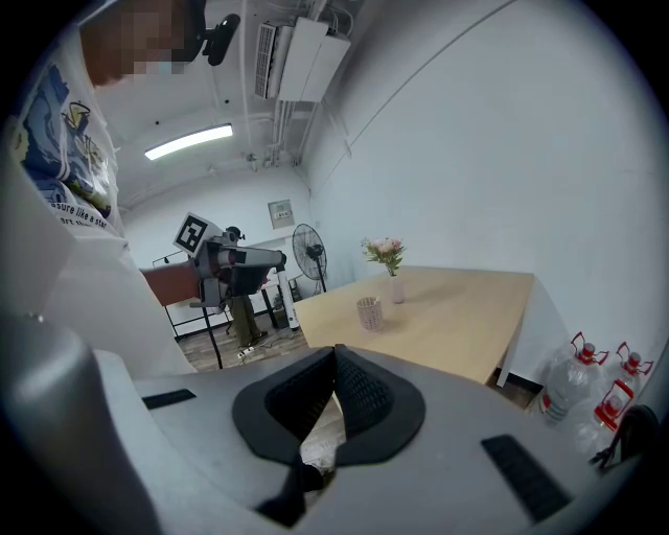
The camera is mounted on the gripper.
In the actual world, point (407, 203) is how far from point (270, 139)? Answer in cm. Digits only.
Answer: 260
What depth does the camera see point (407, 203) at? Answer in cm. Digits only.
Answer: 114
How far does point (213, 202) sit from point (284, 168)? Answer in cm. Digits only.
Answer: 163
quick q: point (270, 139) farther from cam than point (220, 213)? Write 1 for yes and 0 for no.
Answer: 0
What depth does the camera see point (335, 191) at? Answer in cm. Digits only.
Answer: 217
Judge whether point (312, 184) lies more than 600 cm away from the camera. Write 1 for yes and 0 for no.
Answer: 0
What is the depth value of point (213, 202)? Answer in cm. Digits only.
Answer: 259
